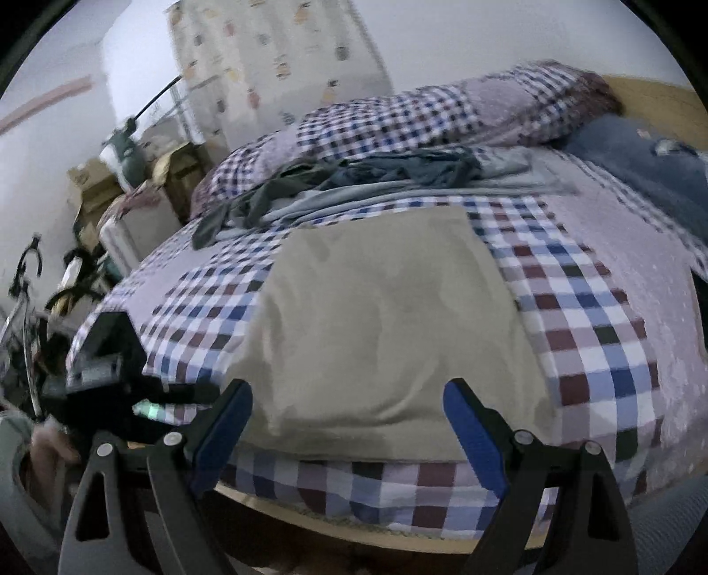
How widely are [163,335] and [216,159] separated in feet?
5.33

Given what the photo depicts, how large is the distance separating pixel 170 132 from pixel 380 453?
2.14 m

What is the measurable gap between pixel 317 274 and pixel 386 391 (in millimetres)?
170

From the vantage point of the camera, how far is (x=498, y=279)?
0.741 feet

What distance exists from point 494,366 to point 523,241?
20.8 cm

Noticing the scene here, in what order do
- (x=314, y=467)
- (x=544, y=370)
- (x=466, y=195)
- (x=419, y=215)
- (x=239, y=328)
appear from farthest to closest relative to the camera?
1. (x=466, y=195)
2. (x=419, y=215)
3. (x=239, y=328)
4. (x=314, y=467)
5. (x=544, y=370)

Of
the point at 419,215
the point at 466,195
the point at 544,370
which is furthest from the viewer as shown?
the point at 466,195

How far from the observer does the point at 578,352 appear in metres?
0.15

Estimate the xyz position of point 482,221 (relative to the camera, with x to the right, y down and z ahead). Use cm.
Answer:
(20.7, -13.3, 37.8)

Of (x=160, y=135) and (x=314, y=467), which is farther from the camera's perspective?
(x=160, y=135)

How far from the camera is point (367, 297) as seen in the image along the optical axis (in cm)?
26.5

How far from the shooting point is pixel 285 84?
43.19 inches

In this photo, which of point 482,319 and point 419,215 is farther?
point 419,215

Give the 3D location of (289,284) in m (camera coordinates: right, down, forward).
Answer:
(-0.070, -0.025, 0.312)

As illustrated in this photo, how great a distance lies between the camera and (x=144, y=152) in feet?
4.08

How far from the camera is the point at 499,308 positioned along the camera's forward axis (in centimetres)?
20.3

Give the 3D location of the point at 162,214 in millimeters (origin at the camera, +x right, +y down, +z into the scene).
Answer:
(-1059, -520, 1217)

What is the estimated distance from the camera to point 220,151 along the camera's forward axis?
142.5 cm

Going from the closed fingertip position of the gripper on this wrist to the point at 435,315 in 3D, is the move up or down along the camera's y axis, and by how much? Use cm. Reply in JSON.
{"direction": "up", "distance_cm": 2.9}

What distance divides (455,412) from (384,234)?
27.9cm

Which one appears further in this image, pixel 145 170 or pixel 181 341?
pixel 145 170

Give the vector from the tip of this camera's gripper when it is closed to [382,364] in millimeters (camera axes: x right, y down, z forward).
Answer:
(24, 8, 76)

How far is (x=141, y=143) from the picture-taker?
3.984 ft

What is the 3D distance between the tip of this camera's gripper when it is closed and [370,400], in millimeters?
65

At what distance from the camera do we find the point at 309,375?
21.7cm

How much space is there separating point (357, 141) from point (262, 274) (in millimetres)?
714

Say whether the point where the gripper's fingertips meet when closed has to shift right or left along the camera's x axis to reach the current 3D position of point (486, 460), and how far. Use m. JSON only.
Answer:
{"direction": "right", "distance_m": 0.041}
